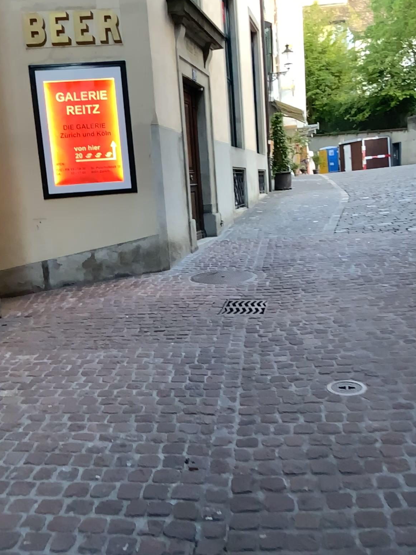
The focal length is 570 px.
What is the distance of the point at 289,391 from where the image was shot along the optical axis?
3108 millimetres

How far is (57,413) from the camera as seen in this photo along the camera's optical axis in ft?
9.57

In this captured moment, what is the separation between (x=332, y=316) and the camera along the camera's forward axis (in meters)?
4.36

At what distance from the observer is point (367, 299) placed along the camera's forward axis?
4626mm

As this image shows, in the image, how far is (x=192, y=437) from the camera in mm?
2662

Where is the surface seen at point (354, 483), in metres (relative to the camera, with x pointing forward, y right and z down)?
(2.21, 0.55, 0.78)

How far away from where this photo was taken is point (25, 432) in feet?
8.89

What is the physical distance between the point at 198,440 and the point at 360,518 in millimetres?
851

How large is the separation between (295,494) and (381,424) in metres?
0.68

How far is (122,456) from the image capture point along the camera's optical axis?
2489 millimetres

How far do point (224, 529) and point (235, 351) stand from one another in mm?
1875

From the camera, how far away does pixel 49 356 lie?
12.5 feet

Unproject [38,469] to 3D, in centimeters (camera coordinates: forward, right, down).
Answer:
(238, -70, 80)

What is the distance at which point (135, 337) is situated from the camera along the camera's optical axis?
423 centimetres

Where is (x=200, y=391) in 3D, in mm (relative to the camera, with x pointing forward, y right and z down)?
(3191, -41, 631)
